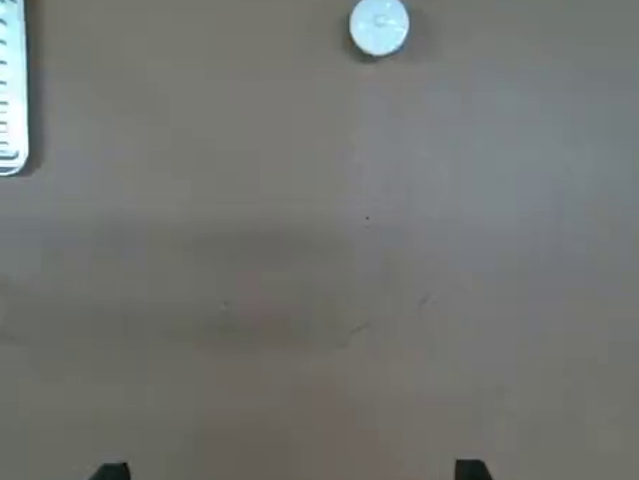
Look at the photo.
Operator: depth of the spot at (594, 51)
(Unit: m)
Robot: Approximately 0.516 m.
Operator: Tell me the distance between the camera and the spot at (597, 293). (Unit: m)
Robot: The camera is 0.529 m from the spot at (597, 293).
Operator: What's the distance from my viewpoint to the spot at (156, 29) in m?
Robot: It's roughly 0.557 m from the lens.
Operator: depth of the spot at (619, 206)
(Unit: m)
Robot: It's about 0.522 m away.
